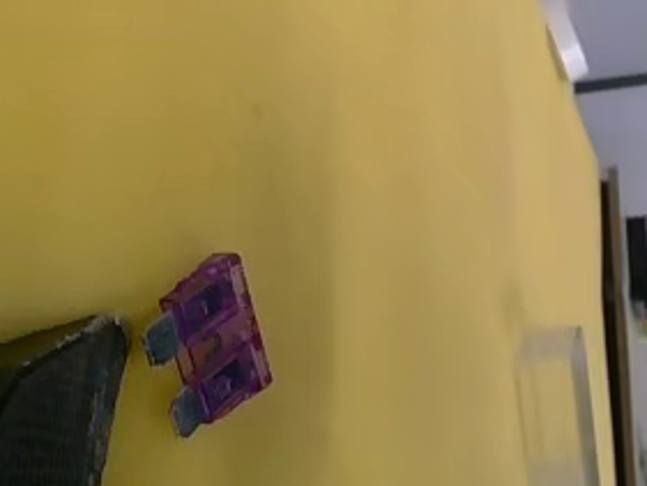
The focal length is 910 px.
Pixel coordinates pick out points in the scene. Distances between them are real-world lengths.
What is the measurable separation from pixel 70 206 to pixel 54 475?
0.107ft

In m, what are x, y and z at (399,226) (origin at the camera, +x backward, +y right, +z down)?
(-0.218, 0.018, -0.004)

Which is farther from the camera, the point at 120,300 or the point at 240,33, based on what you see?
the point at 240,33

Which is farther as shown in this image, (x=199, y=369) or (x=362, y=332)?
(x=362, y=332)

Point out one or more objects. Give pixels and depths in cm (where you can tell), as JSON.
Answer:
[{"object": "clear cover", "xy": [560, 457]}, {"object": "purple fuse", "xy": [212, 342], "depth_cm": 11.5}]

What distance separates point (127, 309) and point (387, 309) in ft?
0.337

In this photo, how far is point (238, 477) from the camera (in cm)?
12.7

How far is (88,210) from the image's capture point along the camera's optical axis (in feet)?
0.340

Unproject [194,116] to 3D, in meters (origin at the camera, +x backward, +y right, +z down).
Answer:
(-0.129, -0.018, -0.018)

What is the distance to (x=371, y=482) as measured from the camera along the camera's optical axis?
18.0 cm

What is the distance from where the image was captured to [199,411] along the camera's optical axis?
0.370 ft

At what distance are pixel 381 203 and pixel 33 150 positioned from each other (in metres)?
0.118

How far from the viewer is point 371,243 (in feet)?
0.649

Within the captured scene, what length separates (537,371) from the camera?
0.352 metres

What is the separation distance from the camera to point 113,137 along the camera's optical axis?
0.361 feet

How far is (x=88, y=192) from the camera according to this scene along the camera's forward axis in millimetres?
104
